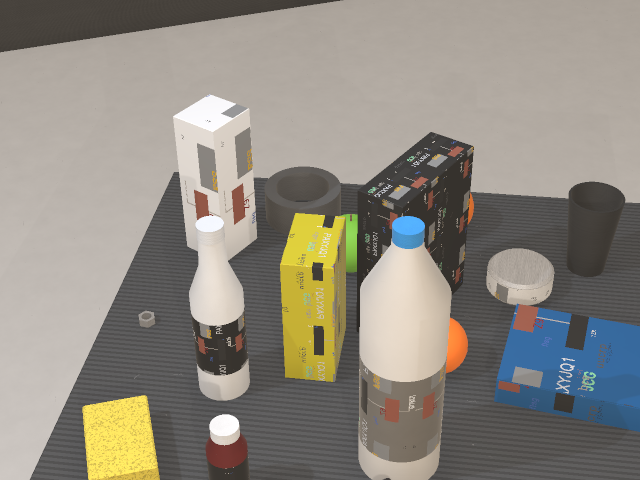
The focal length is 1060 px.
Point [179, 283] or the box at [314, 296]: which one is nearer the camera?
The box at [314, 296]
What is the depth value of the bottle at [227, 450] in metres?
1.07 m
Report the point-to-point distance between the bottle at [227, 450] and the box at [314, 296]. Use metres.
0.21 m
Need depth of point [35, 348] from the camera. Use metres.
2.65 m
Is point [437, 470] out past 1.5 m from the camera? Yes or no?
No
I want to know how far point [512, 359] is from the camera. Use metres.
1.23 m
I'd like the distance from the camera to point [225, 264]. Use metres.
1.15 m
